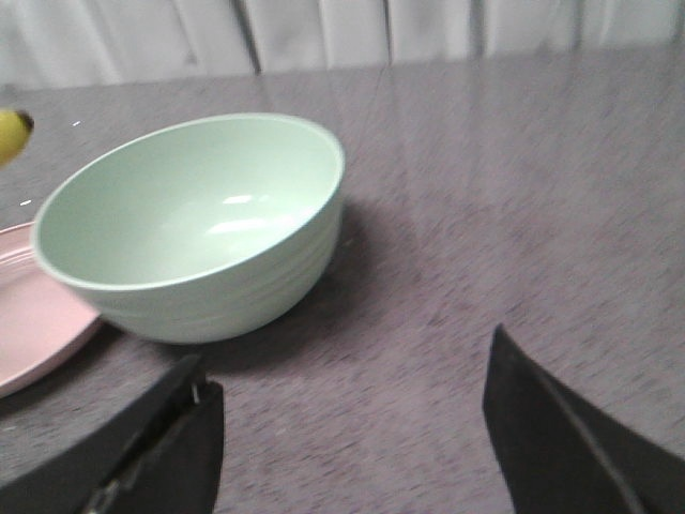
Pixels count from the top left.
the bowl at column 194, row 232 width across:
16.9 cm
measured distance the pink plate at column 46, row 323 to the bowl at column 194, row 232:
12.6 cm
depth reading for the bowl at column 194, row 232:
42.8 cm
